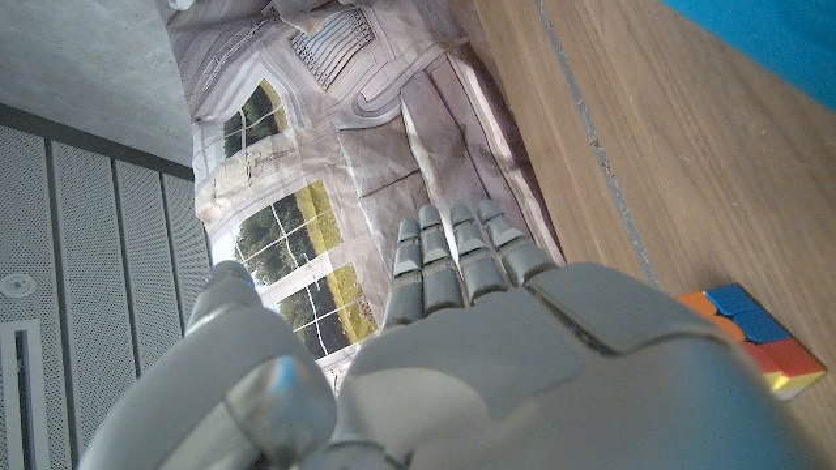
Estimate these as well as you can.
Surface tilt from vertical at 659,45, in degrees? Around 90 deg
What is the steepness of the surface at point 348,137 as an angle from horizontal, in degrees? Around 76 deg
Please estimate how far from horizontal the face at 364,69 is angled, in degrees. Around 72 deg
